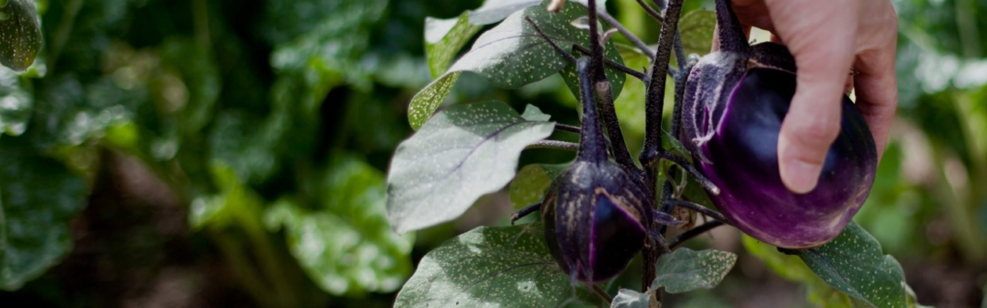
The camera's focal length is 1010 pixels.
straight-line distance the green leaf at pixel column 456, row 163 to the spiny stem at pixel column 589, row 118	6 cm
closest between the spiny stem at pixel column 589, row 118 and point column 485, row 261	the spiny stem at pixel column 589, row 118
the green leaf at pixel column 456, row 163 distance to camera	41 cm
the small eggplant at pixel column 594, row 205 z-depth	40 cm
